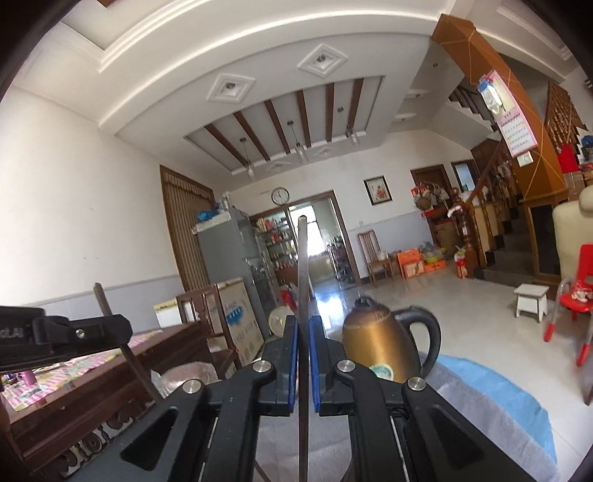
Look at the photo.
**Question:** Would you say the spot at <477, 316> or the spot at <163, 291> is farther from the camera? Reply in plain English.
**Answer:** The spot at <163, 291> sits farther back.

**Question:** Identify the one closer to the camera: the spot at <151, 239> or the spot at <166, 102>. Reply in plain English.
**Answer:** That would be the spot at <166, 102>.

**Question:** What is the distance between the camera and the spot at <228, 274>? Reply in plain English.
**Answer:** Somewhere near 2.91 m.

